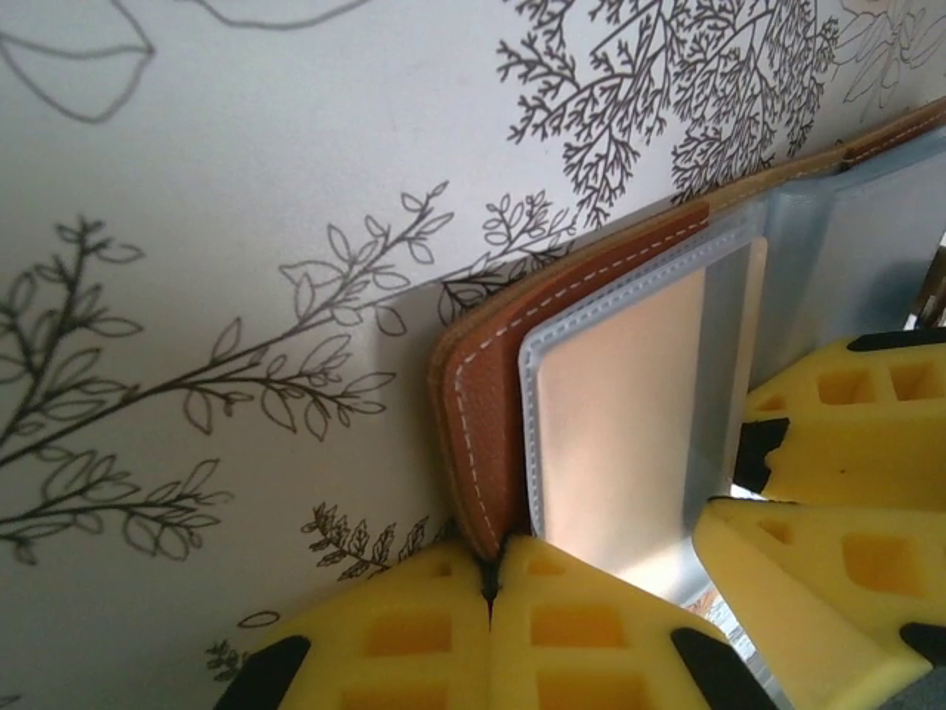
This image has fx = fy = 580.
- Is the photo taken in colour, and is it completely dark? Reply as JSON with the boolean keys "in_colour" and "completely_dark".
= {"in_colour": true, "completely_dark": false}
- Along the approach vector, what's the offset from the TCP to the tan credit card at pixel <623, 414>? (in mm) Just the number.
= 8
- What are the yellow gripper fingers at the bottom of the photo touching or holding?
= They appear to be pinching the corner of a brown wallet-like holder with clear plastic sleeves.
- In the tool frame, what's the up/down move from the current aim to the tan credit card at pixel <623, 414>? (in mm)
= up: 24
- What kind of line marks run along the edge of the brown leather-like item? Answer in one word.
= Stitching
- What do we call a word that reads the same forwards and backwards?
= A word that reads the same in both directions is called a palindrome.
